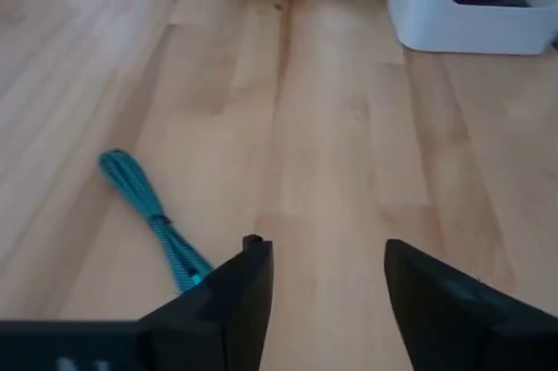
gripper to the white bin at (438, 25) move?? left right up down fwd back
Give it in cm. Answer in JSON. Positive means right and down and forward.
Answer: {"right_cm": 13.5, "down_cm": -10.2, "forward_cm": 32.0}
